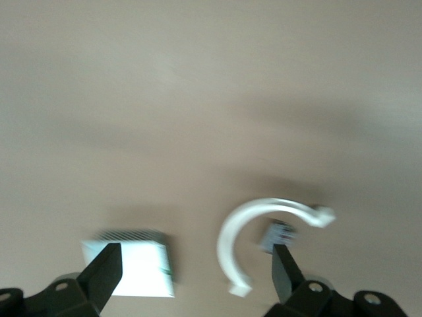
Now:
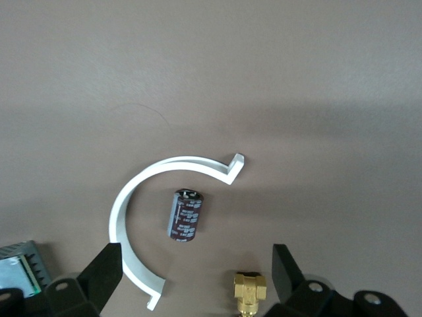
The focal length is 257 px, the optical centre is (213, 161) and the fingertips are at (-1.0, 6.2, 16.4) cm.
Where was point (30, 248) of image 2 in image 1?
[161, 238]
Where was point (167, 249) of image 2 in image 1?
[255, 258]
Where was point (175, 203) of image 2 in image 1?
[270, 229]
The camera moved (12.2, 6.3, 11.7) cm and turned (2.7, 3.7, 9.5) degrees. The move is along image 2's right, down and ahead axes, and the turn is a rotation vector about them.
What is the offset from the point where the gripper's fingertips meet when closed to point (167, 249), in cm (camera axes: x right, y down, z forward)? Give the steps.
Same point in image 1: (255, 258)
Lens distortion: small
Without the rotation = (255, 258) rotated by (-2.7, -3.7, -9.5) degrees = (255, 264)
Parallax in x = 255 − 167 = 88 px
Pixels from centre = 255 − 213 = 42 px
Depth = (focal length × move right − pixels from centre × move ahead) / parallax = (257 × 12.2 − 42 × 11.7) / 88 = (3135.4 − 491.4) / 88 = 2644 / 88 = 30.0 cm
Right of the camera ≈ -5.4 cm
Down from the camera ≈ 10.5 cm
From the fingertips = (right, down, depth) − fingertips = (-5.4, 10.5, 30.0) − (-1.0, 6.2, 16.4) = (-4.4, 4.3, 13.6) cm
If I closed now, would that point be between the fingertips? no
